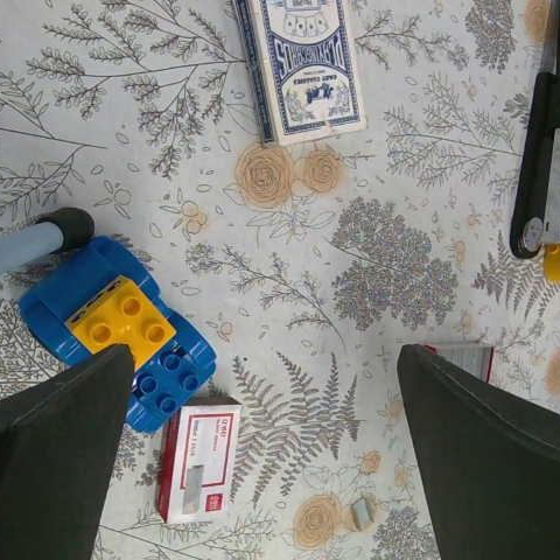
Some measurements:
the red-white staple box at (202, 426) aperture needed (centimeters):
4.0
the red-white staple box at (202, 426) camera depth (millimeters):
277
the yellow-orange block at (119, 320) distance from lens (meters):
0.206
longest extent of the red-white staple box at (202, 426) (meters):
0.070
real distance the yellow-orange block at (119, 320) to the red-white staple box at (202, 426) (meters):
0.099
